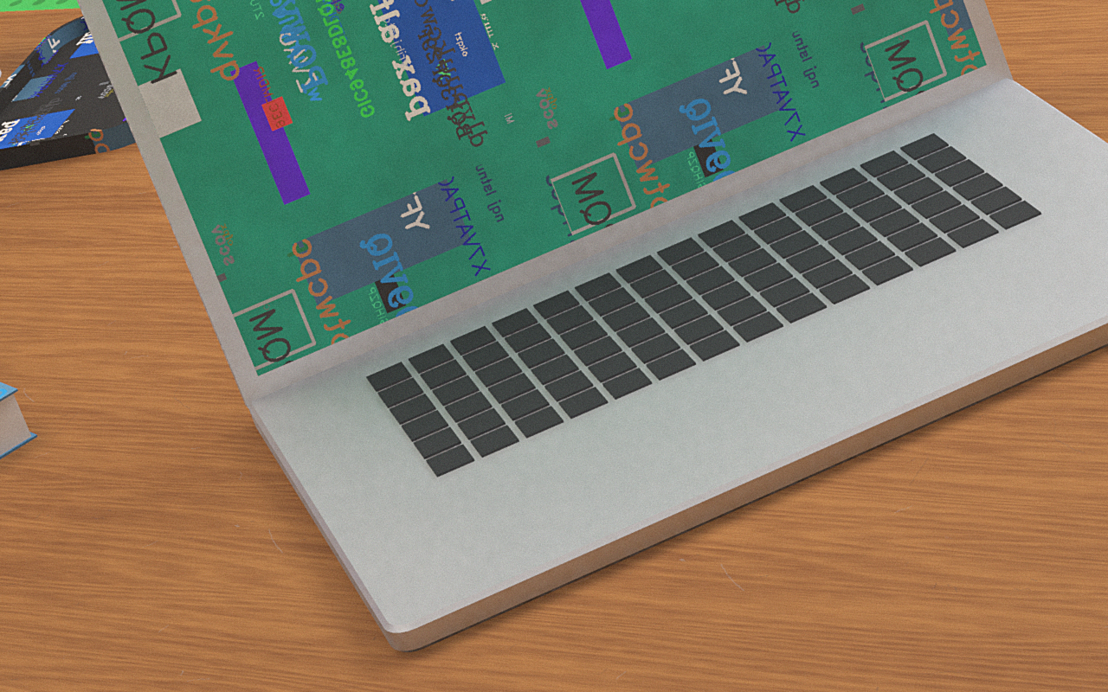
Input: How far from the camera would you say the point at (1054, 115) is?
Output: About 1.53 meters from the camera.
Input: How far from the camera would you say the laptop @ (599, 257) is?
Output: About 1.55 meters from the camera.
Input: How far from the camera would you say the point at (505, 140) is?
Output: About 1.54 meters from the camera.
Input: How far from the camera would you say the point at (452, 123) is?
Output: About 1.53 meters from the camera.
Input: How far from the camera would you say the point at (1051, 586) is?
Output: About 1.23 meters from the camera.
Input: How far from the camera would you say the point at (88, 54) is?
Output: About 2.02 meters from the camera.
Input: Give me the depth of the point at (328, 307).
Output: Maybe 1.53 meters.
